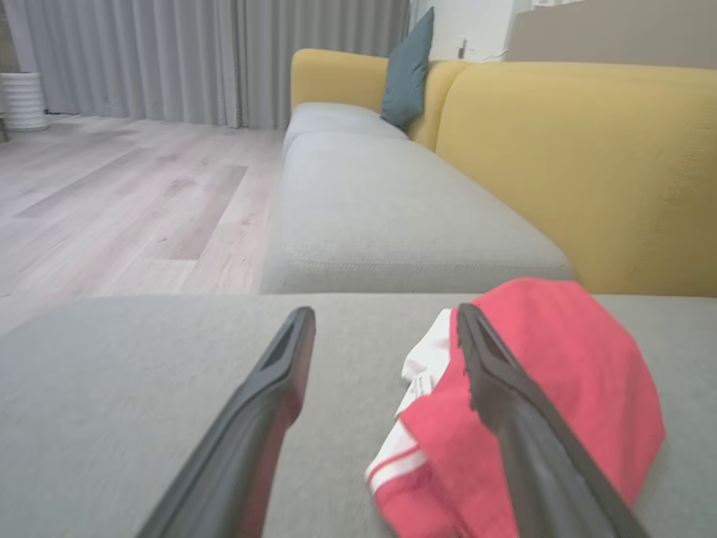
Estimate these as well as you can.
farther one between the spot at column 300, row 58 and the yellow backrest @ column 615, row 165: The spot at column 300, row 58.
